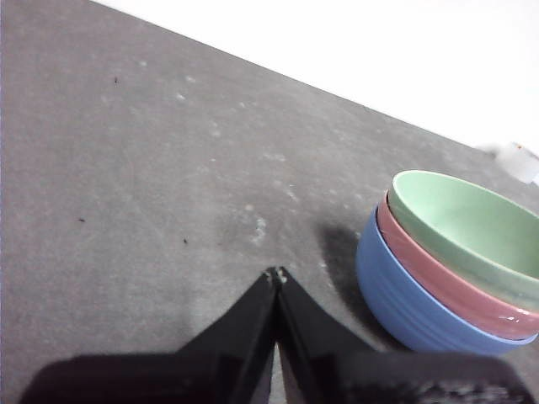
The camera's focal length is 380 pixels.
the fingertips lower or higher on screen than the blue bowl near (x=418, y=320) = higher
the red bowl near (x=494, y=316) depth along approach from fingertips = 8.7 centimetres
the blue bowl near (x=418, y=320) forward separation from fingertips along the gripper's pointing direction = 10.5 centimetres
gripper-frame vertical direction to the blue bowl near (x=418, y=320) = down
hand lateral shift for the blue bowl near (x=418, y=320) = right: 9.8 centimetres
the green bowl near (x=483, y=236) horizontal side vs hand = right
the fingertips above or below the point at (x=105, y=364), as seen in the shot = above
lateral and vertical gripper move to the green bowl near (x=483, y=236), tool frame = right: 19.1 centimetres, down: 8.1 centimetres
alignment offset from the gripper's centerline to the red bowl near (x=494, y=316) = right: 13.8 centimetres, down: 8.0 centimetres
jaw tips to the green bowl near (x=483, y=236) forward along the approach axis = 20.6 centimetres
